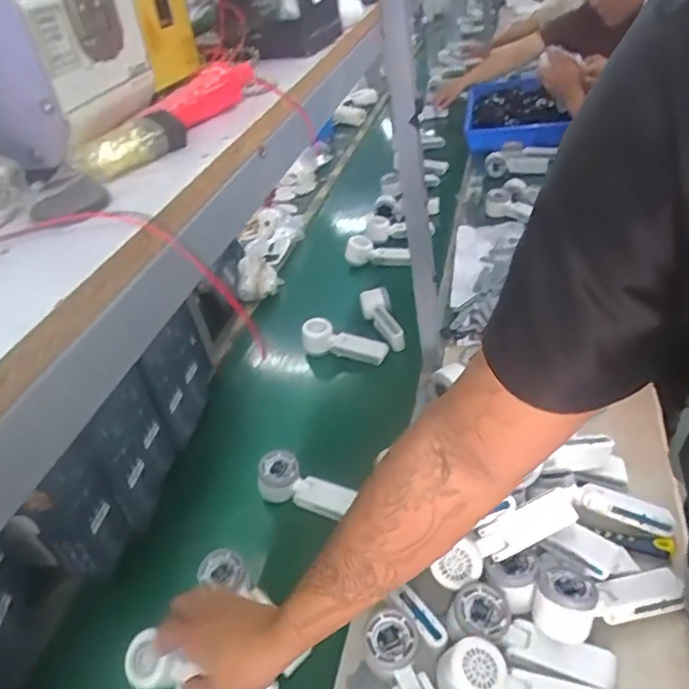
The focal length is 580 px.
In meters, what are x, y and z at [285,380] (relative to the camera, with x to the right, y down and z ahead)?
(-0.111, 0.068, 1.092)

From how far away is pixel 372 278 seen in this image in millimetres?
1377

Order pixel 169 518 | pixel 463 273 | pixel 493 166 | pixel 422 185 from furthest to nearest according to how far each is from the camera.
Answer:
1. pixel 493 166
2. pixel 463 273
3. pixel 169 518
4. pixel 422 185

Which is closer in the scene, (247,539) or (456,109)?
(247,539)

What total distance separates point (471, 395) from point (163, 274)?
0.204 m

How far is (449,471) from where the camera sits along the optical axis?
16.23 inches

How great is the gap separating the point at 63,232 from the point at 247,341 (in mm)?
965

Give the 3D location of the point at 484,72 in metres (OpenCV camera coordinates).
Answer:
(0.580, -1.127, 2.413)

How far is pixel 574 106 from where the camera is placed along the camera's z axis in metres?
1.729

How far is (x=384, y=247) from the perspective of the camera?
4.689 ft

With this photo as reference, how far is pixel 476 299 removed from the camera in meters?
1.168

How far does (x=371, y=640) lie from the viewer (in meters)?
0.602

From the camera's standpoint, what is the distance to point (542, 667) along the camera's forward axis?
1.905ft

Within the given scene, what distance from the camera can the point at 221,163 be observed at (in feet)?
1.096

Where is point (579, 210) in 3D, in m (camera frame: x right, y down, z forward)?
(0.112, -0.064, 0.277)

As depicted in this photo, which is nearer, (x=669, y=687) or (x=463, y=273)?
(x=669, y=687)

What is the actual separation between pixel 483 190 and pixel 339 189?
1.785 feet

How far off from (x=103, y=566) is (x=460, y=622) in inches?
19.02

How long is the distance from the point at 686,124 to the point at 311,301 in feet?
4.047

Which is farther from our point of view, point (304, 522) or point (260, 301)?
point (260, 301)

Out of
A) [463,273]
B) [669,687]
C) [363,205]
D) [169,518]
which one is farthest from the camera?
[363,205]

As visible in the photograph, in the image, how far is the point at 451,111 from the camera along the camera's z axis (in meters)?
2.217

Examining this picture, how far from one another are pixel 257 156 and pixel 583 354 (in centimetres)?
23.3
